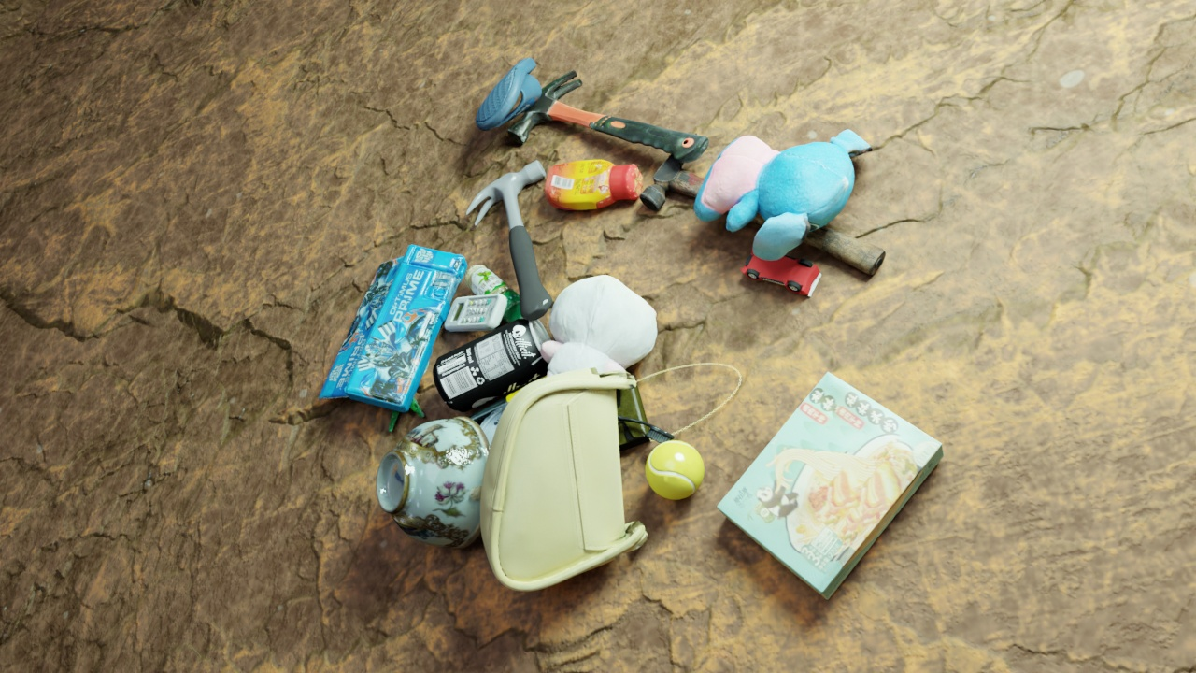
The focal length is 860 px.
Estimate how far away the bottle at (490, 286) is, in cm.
118.4
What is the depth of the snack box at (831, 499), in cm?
89.6
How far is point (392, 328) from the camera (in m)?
1.186
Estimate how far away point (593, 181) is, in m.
1.170
